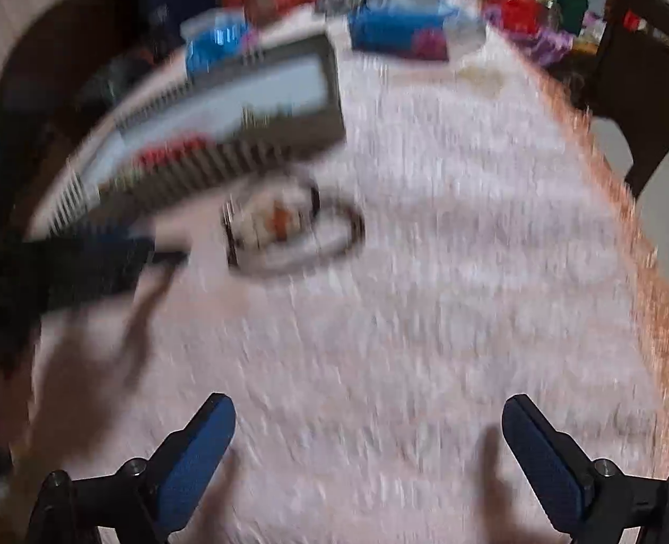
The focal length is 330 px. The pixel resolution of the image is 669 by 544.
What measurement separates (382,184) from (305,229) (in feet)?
0.173

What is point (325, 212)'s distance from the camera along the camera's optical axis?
190mm

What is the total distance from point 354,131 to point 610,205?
186 millimetres

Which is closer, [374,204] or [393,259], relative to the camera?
[393,259]

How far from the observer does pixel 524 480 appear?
91mm

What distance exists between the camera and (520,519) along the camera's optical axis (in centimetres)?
8.2

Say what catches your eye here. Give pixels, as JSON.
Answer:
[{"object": "necklace", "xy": [286, 226]}, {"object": "wooden chair", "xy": [652, 72]}]

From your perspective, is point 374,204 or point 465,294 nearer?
point 465,294

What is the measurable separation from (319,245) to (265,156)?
98 millimetres

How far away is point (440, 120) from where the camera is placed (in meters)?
0.217

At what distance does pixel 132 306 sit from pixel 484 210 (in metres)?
0.230

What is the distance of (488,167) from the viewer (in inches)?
7.10

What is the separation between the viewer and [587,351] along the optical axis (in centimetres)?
11.0

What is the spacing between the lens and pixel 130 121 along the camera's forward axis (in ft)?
1.237

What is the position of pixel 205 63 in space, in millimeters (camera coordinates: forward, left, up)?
(432, 218, 348)

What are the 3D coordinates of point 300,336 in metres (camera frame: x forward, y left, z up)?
(0.151, 0.016, -0.030)

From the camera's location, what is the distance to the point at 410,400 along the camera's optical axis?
0.122 meters

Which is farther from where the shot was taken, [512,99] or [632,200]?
[512,99]
